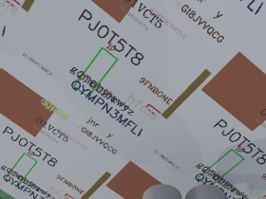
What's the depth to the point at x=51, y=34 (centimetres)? roughly 11.9 cm
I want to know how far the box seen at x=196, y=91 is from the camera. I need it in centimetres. roughly 11.8 cm
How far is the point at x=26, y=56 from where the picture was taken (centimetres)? roughly 12.4 cm
